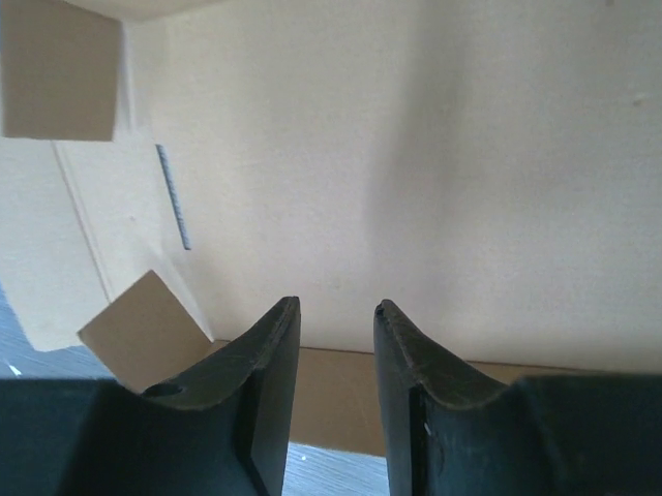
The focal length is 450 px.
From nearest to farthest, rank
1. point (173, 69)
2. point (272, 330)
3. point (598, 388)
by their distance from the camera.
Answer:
1. point (598, 388)
2. point (272, 330)
3. point (173, 69)

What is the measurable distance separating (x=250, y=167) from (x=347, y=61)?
7.1 centimetres

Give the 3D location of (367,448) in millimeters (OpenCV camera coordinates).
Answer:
(16, 86, 189)

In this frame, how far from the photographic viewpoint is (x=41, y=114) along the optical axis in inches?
7.73

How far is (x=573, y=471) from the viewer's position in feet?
0.096

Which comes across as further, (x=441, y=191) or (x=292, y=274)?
(x=292, y=274)

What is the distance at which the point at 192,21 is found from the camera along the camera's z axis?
21.1 centimetres

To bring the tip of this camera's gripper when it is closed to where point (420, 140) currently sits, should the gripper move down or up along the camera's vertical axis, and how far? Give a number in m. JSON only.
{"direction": "up", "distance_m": 0.066}

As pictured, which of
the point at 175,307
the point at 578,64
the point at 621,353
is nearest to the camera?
the point at 578,64

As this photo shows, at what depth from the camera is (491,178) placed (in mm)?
185

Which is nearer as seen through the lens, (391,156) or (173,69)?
(391,156)

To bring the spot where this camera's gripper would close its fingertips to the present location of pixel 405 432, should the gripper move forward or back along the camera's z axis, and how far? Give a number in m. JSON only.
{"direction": "back", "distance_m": 0.078}

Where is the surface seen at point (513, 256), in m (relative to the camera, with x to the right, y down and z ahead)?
(0.080, 0.004, 0.194)

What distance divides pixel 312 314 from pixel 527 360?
11.1 cm

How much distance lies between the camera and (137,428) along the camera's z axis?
4.0 cm

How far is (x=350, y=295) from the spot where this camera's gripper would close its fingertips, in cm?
8.4

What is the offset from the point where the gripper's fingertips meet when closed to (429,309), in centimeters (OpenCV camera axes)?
(4.7, 1.0, 6.9)

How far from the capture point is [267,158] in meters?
0.222

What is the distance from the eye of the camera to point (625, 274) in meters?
0.179

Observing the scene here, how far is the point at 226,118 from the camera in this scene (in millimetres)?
223

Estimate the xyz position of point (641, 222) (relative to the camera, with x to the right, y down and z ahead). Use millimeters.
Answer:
(121, -10, 170)

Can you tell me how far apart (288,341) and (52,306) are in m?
0.250

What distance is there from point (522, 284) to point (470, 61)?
3.83 inches

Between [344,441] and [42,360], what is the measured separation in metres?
0.298

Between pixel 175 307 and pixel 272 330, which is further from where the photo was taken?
pixel 175 307

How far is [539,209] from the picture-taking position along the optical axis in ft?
0.599

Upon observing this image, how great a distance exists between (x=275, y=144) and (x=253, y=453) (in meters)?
0.169
